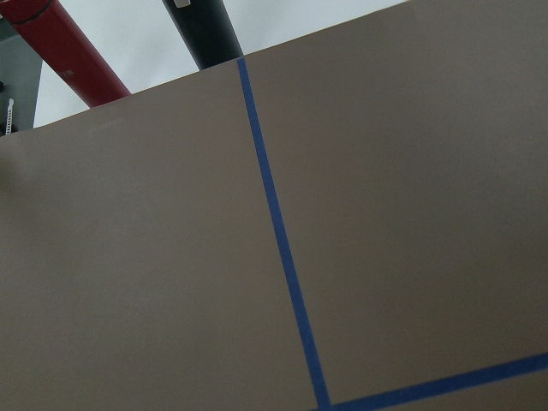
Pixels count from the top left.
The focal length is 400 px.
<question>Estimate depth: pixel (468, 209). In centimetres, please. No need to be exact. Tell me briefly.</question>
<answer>The camera is 34 cm from pixel (468, 209).</answer>
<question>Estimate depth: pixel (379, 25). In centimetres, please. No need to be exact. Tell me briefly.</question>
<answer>The camera is 45 cm from pixel (379, 25).</answer>
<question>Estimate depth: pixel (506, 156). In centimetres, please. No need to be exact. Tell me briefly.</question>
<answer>The camera is 35 cm from pixel (506, 156).</answer>
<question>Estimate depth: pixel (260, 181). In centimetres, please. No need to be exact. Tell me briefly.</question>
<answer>The camera is 40 cm from pixel (260, 181).</answer>
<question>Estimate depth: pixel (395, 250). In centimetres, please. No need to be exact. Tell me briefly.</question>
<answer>The camera is 34 cm from pixel (395, 250).</answer>
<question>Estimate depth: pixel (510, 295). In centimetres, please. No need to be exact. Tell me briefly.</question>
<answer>The camera is 30 cm from pixel (510, 295).</answer>
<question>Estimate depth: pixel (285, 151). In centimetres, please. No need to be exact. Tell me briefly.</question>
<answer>Somewhere near 41 cm.</answer>
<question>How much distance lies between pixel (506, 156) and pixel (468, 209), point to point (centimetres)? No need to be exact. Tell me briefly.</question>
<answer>Roughly 6 cm.</answer>
